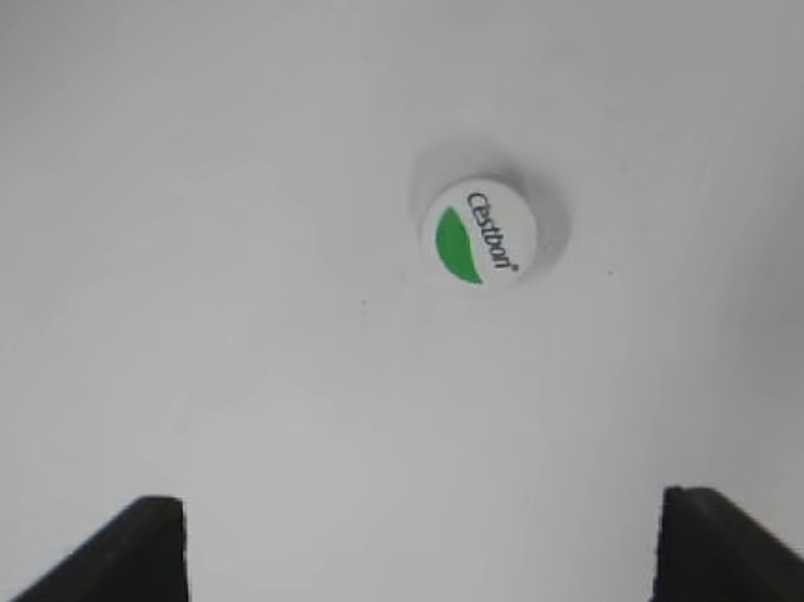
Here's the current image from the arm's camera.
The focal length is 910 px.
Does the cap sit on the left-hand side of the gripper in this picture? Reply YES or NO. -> NO
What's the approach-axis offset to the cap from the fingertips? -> 12.0 centimetres
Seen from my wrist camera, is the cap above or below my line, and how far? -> up 1.0 centimetres
